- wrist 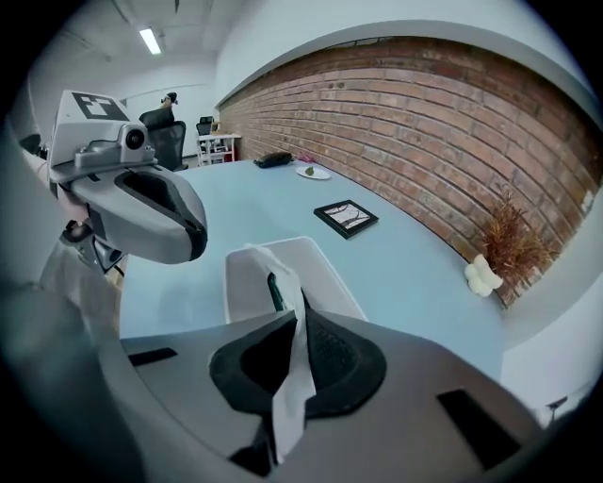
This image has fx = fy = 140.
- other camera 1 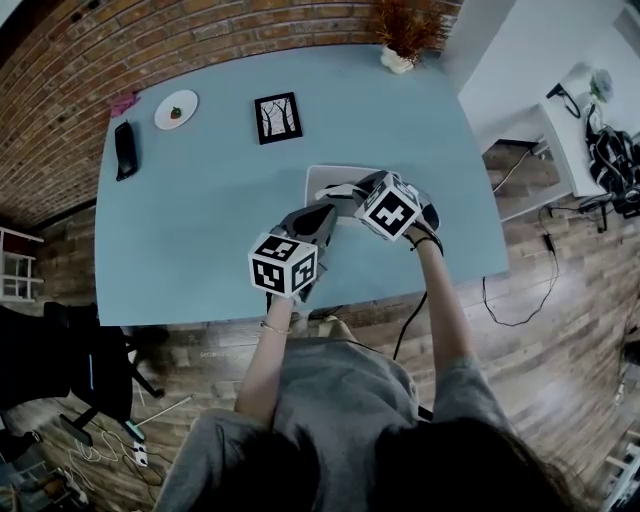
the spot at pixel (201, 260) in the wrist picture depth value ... 215 mm
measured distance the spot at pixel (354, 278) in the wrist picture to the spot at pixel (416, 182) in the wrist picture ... 462 mm
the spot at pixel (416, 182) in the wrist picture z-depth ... 414 mm
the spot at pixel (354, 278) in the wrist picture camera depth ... 235 mm
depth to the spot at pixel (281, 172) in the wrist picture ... 568 mm
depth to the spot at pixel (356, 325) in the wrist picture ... 80 mm
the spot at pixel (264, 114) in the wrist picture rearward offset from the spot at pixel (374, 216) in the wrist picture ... 701 mm
